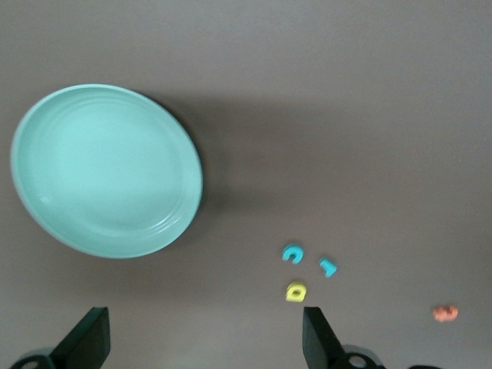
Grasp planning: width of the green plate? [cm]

The green plate is roughly 20 centimetres across.

